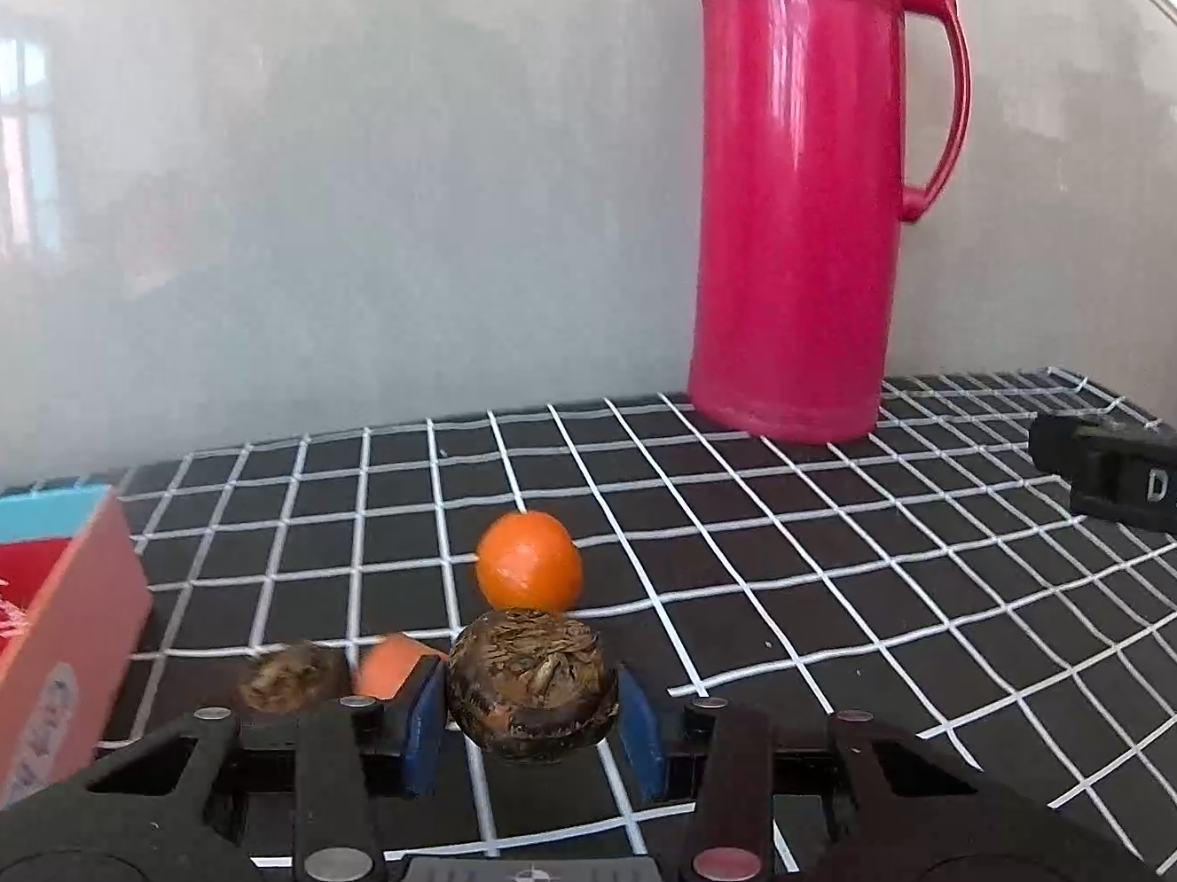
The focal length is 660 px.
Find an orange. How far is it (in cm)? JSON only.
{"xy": [529, 561], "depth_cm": 23.4}
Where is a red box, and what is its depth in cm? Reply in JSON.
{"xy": [15, 664], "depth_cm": 14.3}
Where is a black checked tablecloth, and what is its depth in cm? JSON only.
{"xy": [843, 575], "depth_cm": 27.3}
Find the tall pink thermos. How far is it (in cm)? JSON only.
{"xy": [800, 196], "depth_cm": 32.8}
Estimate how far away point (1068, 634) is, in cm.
22.3
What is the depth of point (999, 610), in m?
0.24
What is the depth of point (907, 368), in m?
0.52
